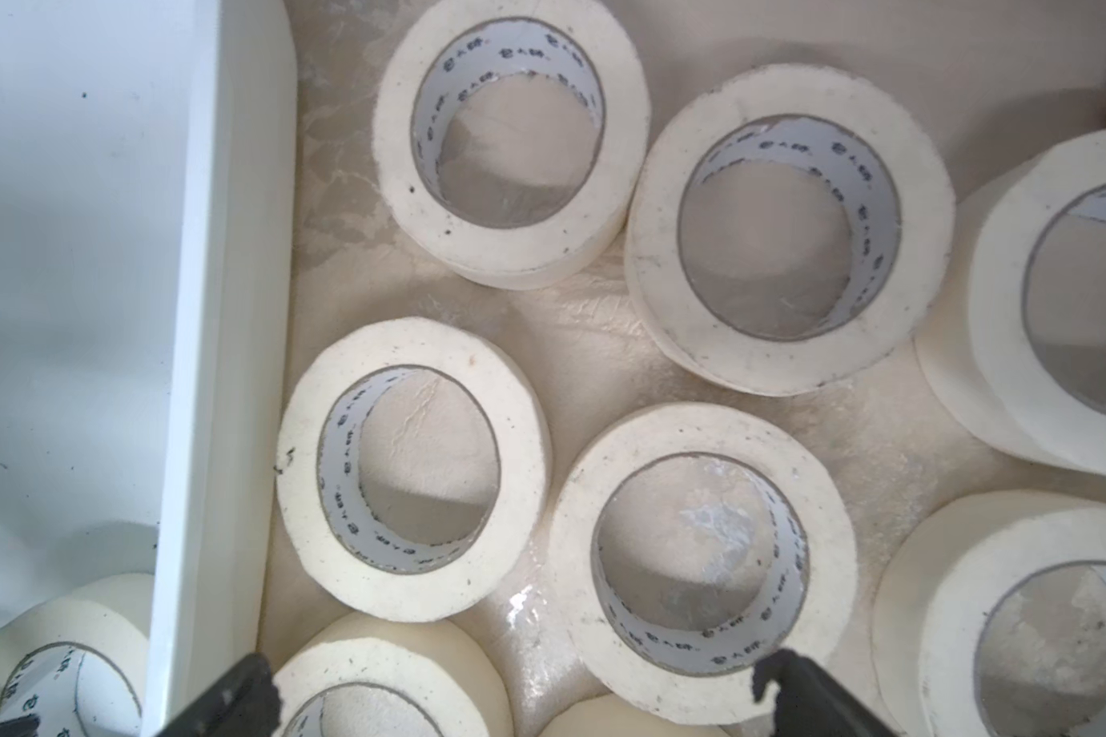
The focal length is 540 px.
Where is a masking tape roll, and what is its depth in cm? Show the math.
Position in the image: (520, 23)
Edge pixels: (380, 87), (639, 169)
Size in pixels = √((639 − 380)² + (169 − 87)²) = 272 px
Actual size ≈ 11.3 cm
Depth = focal length × actual size / size in pixels = 540 × 11.3 / 272 = 22.4 cm
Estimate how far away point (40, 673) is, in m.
0.26
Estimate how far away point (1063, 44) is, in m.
0.23
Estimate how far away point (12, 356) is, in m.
0.29
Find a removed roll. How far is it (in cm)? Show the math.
Position in the image: (408, 581)
Edge pixels: (363, 611), (457, 330)
Size in pixels = √((457 − 363)² + (611 − 330)²) = 296 px
Actual size ≈ 11.7 cm
Depth = focal length × actual size / size in pixels = 540 × 11.7 / 296 = 21.3 cm
